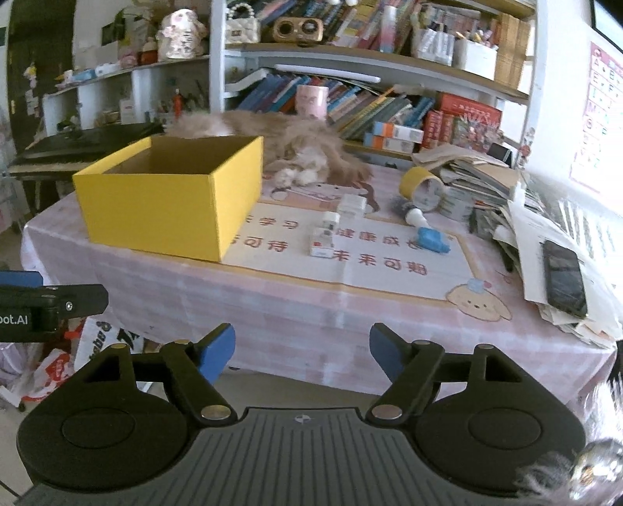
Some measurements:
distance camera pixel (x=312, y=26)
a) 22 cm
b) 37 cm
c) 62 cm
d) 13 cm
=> c) 62 cm
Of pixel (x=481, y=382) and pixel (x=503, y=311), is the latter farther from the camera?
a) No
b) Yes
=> b) Yes
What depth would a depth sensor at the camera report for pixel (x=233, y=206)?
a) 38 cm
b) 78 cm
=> a) 38 cm
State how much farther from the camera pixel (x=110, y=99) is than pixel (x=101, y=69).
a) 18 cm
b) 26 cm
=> b) 26 cm
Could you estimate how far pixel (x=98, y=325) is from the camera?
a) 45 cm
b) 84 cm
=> b) 84 cm
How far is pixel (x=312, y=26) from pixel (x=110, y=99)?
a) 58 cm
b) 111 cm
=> b) 111 cm
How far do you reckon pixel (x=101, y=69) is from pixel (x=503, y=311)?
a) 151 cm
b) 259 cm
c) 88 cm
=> a) 151 cm
